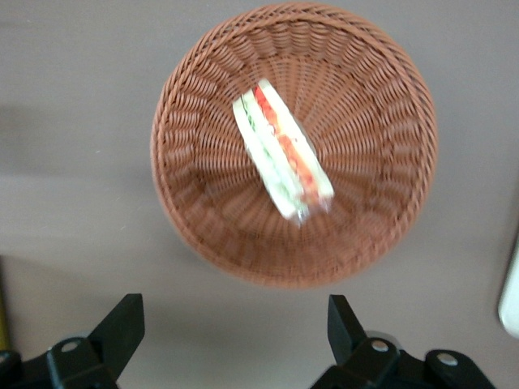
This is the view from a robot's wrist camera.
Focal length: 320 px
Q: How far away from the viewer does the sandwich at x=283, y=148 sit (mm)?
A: 276
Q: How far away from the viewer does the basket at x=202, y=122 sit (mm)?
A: 357
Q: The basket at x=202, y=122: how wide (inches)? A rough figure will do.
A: 11
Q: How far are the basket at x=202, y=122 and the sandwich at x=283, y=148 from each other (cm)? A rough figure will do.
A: 13
